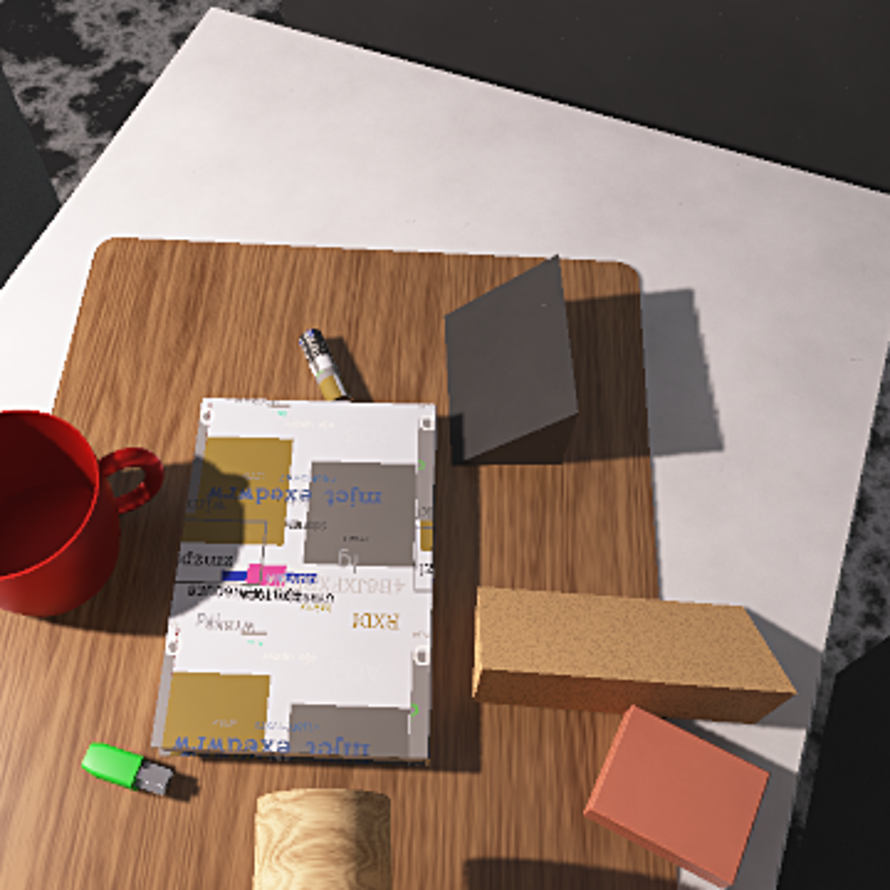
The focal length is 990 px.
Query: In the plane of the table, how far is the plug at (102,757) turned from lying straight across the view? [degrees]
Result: 16
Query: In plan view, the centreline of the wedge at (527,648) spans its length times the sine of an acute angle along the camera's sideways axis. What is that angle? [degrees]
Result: 89
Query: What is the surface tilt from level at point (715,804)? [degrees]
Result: 0
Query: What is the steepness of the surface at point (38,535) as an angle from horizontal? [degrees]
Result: 0
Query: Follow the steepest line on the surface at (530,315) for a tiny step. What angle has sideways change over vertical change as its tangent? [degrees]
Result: 47
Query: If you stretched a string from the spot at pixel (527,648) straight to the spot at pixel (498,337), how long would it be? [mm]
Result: 187
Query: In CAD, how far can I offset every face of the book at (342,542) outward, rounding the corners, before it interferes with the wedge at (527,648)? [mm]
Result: 21
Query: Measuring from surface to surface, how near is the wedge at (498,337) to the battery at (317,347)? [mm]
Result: 56
